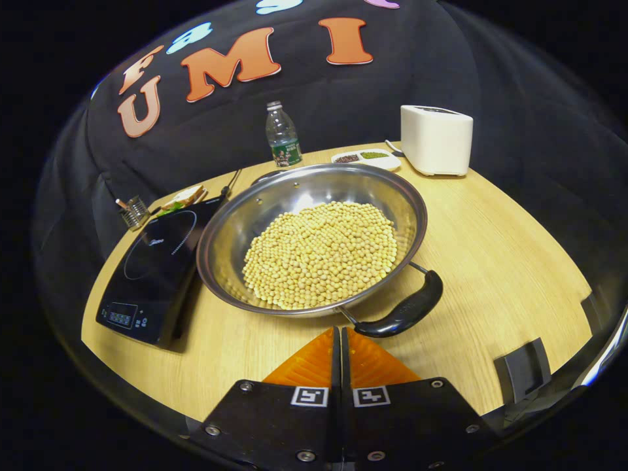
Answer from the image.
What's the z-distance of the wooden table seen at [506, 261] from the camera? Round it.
17 centimetres
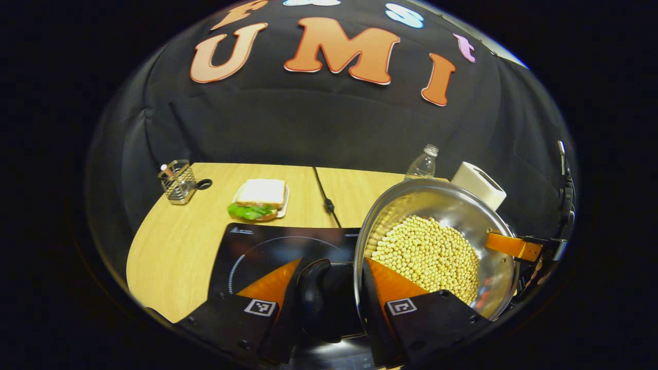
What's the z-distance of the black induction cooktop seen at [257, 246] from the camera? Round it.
24 centimetres
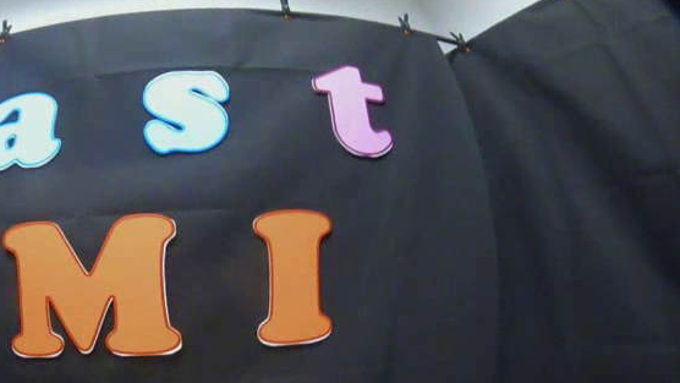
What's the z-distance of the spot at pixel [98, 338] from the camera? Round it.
56 centimetres
